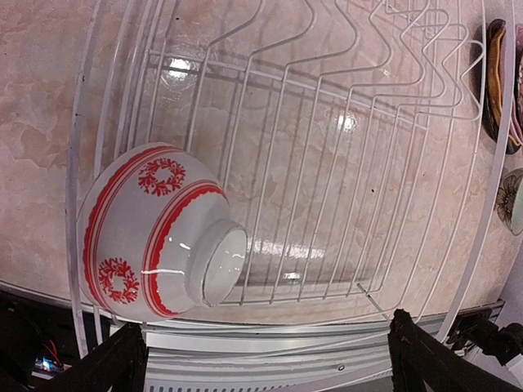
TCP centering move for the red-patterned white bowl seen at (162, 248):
47 mm to the left / 10 mm up
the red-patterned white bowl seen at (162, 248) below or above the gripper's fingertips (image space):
above
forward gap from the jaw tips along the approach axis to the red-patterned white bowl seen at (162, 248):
41 mm
